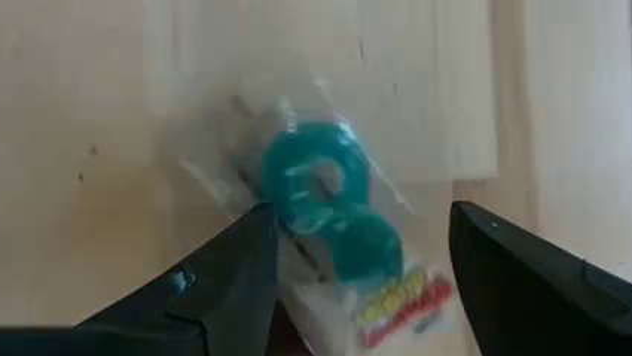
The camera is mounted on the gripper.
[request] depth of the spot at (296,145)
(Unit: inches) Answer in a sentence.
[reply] The camera sees the spot at (296,145) at a depth of 4.4 inches.
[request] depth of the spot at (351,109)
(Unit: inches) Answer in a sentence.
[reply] The camera sees the spot at (351,109) at a depth of 4.7 inches.
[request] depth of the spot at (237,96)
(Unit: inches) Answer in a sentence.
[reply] The camera sees the spot at (237,96) at a depth of 4.5 inches.
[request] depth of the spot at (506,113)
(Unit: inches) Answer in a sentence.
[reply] The camera sees the spot at (506,113) at a depth of 5.0 inches.
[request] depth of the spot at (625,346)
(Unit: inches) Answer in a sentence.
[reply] The camera sees the spot at (625,346) at a depth of 2.2 inches.
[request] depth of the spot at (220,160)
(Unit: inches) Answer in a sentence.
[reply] The camera sees the spot at (220,160) at a depth of 4.5 inches.
